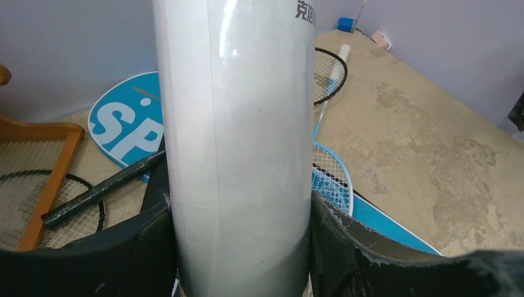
Does reaching the long white tube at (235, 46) with the camera take a longer move than reaching the black racket shaft?
no
Does a push to the left in the image carry the black racket shaft away from or toward the long white tube?
away from
On which side of the black racket shaft, right or left as the camera sees it, should a brace go so it doesn't tip when the gripper pushes it sideways?
left
Adding atmospheric haze in post, where far objects fade toward gray, which of the black racket shaft or the long white tube would keep more of its original color?
the long white tube
